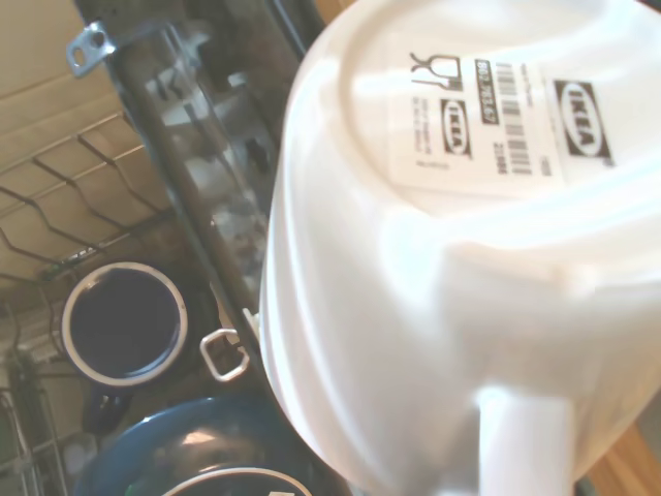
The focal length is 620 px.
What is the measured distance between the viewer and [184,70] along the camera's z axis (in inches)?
13.36

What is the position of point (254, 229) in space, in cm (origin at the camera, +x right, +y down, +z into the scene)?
(-4.4, -1.1, 32.5)

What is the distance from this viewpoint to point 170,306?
17.76 inches

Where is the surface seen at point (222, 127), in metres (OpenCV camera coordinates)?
(-0.062, -0.066, 0.329)

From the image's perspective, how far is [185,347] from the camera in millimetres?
447

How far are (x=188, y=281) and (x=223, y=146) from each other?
0.587 feet

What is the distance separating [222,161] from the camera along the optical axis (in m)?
0.33

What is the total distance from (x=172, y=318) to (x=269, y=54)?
0.676ft

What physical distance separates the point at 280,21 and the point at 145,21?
72 millimetres

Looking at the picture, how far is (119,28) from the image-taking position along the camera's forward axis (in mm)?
334

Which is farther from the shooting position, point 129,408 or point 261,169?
point 129,408

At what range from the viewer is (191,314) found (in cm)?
45.9

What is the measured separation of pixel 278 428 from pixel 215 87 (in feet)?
0.71

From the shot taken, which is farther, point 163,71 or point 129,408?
point 129,408

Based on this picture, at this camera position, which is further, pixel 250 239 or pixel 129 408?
pixel 129 408

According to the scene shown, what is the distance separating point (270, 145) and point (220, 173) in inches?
1.24

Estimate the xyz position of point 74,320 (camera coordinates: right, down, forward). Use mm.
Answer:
(-189, 50, 447)

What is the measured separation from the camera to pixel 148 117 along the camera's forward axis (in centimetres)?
33.8

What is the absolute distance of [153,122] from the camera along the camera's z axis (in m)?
0.34

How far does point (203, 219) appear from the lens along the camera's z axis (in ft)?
1.07

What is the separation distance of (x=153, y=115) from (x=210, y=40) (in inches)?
2.02
